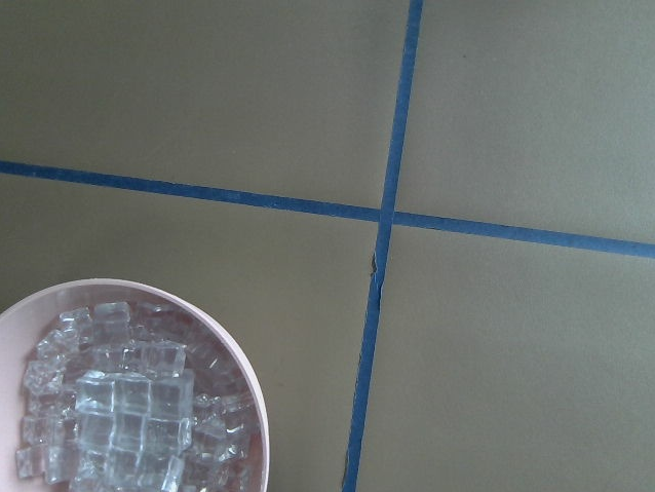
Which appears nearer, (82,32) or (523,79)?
(523,79)

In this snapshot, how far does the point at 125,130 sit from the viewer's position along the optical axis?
389mm

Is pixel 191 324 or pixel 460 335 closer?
pixel 191 324

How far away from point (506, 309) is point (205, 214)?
245 millimetres

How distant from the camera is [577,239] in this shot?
14.11 inches

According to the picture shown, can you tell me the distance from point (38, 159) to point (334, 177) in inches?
9.68

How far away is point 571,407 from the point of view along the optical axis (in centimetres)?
35.3

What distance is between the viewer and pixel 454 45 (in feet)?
1.222

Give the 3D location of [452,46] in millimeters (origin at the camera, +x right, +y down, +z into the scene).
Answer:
(98, -157, 372)

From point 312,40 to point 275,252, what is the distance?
6.79 inches

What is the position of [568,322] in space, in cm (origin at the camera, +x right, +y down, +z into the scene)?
(18.1, 5.7, 35.6)

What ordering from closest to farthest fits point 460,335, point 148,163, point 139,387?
point 139,387 < point 460,335 < point 148,163

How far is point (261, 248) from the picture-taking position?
375 millimetres

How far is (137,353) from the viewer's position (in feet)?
1.067

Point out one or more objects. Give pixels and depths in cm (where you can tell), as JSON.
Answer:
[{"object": "pink bowl", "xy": [249, 395]}, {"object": "ice", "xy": [132, 407], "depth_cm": 31.4}]

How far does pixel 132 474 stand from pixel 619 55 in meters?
0.465

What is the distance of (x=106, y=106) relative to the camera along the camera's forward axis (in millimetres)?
391

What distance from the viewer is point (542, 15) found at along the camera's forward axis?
36.9cm
